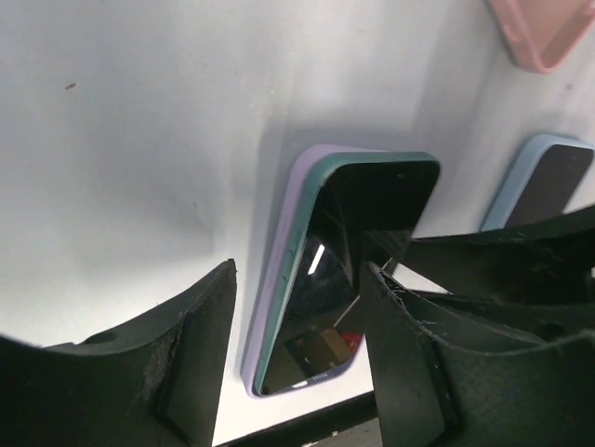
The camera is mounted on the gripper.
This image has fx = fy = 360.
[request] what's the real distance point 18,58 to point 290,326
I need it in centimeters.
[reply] Approx. 14.7 centimetres.
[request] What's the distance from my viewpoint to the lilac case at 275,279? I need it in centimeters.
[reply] Approx. 17.3 centimetres.
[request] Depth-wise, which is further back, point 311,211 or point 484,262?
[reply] Point 484,262.
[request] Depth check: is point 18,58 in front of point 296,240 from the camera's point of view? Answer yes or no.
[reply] Yes.
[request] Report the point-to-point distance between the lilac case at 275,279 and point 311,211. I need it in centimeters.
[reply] Approx. 4.4 centimetres.
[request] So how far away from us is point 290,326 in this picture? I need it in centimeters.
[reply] Approx. 18.4 centimetres.
